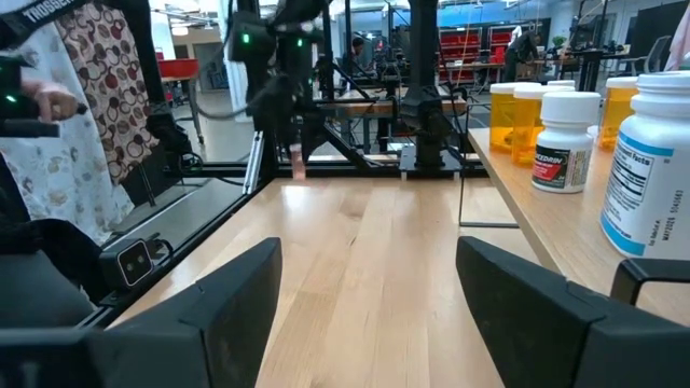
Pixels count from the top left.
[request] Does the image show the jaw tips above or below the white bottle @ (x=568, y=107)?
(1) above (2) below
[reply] 2
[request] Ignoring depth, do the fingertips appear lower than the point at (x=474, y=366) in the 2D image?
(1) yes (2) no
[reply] 2
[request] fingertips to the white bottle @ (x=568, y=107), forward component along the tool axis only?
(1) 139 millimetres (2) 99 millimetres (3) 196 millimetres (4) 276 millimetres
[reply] 1
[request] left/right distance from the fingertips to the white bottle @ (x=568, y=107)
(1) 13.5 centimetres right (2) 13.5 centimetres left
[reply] 1
